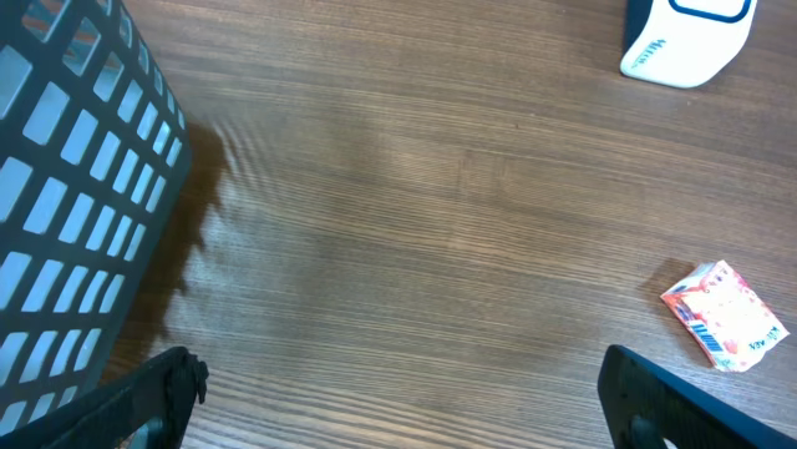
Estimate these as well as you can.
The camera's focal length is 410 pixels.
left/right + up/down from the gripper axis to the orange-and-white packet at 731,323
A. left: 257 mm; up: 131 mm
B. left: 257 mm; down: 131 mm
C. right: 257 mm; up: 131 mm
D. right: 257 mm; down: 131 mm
D
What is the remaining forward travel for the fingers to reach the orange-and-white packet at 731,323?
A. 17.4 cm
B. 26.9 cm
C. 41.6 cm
A
